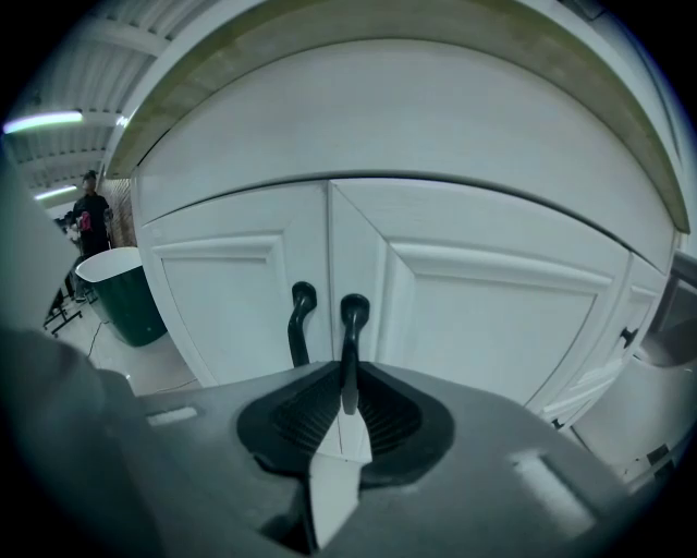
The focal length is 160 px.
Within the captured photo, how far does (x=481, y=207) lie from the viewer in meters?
0.07

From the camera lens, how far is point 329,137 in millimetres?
68

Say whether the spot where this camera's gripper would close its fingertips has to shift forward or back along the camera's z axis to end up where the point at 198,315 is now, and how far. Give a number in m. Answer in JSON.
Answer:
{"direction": "forward", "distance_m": 0.047}

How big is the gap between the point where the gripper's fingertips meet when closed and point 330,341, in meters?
0.01

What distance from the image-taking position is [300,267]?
0.334 feet

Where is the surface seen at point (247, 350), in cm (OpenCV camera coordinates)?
(-11.1, 7.8, 15.3)

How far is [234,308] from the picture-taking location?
0.13 m

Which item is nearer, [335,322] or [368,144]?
[368,144]

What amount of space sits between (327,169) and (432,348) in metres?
0.13

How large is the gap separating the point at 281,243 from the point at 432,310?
0.336 ft

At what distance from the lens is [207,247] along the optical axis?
4.42 inches

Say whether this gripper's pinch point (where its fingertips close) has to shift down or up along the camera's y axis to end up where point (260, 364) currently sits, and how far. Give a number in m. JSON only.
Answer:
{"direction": "down", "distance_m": 0.042}

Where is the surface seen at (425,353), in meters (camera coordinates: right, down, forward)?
(0.054, 0.056, 0.109)

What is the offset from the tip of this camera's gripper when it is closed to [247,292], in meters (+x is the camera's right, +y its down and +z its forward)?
(-0.076, -0.041, 0.014)

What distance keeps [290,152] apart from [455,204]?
90mm

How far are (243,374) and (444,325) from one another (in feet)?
0.79

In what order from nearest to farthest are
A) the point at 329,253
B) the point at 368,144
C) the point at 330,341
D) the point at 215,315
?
the point at 368,144, the point at 329,253, the point at 330,341, the point at 215,315

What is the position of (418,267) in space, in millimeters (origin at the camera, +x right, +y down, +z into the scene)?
(36, -5, 85)

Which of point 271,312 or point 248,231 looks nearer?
point 248,231

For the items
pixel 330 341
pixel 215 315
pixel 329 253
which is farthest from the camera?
pixel 215 315

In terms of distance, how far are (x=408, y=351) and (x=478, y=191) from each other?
0.11 metres

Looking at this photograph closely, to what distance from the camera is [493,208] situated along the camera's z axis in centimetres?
6.4

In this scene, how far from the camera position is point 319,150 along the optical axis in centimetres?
7.2

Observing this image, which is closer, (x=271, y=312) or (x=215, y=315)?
(x=271, y=312)

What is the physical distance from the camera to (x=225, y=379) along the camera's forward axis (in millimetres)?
204

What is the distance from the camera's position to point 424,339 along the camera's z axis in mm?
105

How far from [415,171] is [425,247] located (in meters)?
0.04
